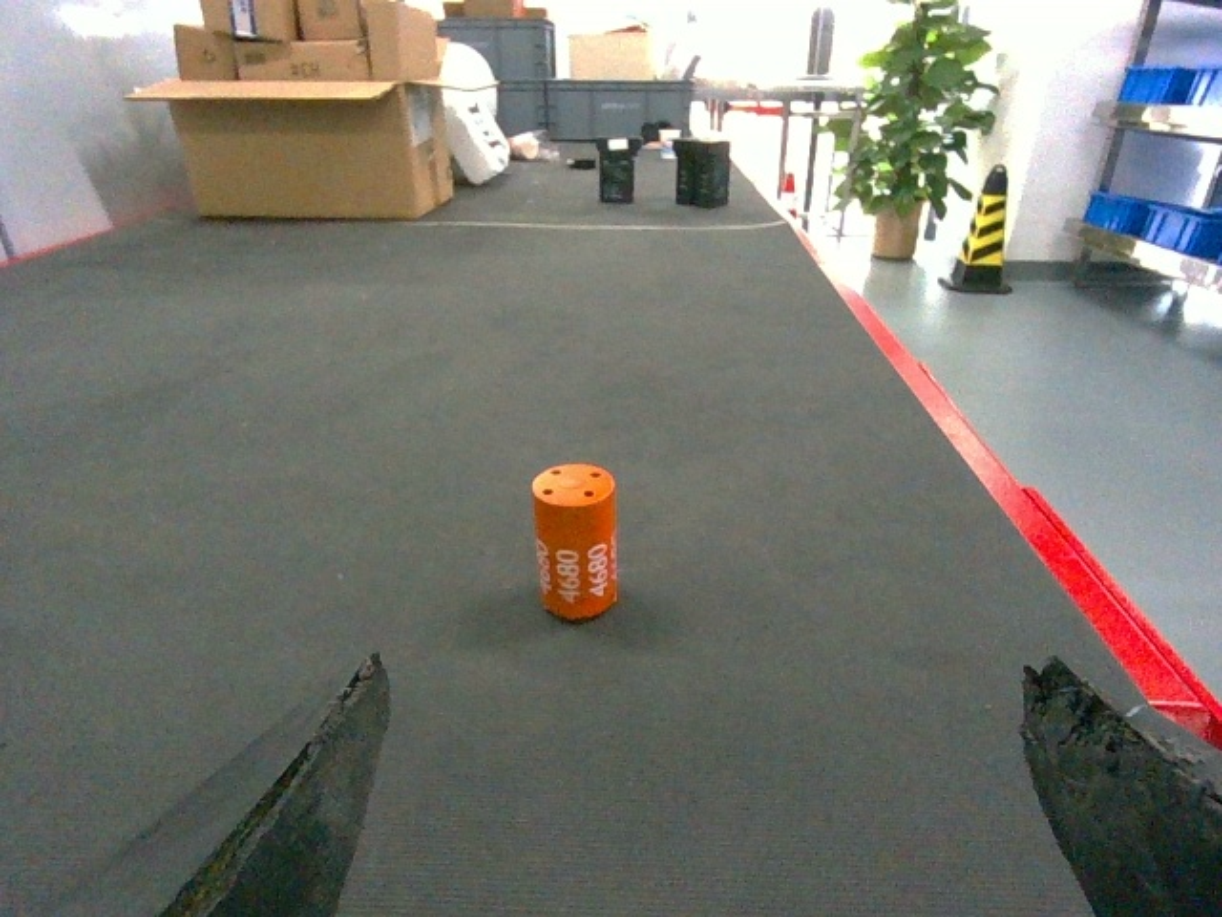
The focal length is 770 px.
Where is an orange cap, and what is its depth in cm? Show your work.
Pixel: (575, 495)
Edges: (572, 464), (582, 618)
Apparent size = sqrt((582 - 572)^2 + (618 - 464)^2) = 154 px
True size ≈ 8.6 cm
Depth = focal length * true size / apparent size = 770 * 8.6 / 154 = 43.0 cm
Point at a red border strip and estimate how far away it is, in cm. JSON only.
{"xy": [1173, 688], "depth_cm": 38.9}
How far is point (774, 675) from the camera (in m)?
0.39
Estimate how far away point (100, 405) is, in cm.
70.5
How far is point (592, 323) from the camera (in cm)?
92.8
